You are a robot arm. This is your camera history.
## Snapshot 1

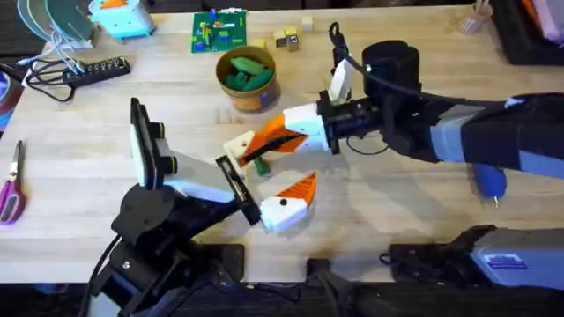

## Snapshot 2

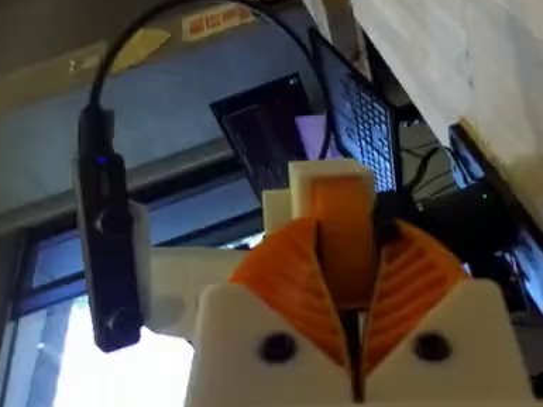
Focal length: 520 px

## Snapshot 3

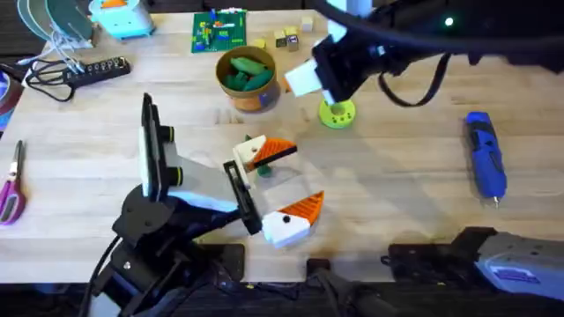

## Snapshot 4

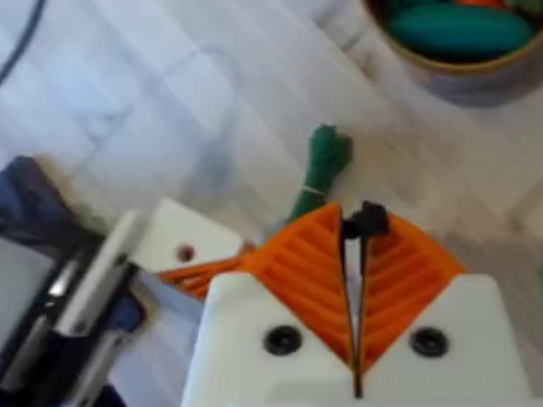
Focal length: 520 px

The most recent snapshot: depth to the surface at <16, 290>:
0.27 meters
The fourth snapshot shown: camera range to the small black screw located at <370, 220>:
0.18 meters
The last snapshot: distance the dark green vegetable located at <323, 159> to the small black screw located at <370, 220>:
0.25 meters
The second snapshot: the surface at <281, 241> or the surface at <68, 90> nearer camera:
the surface at <281, 241>
